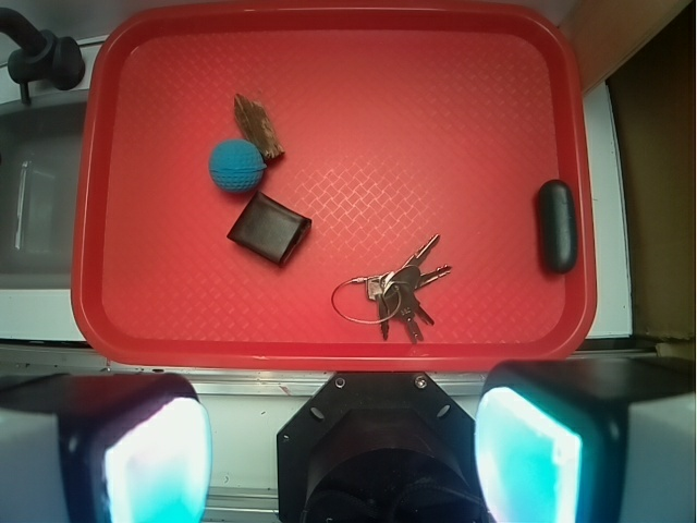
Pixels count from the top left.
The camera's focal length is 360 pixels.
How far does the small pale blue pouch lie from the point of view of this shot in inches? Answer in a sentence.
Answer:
I can't find the small pale blue pouch in this picture.
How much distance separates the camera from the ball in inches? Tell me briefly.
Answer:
Somewhere near 10.4 inches.
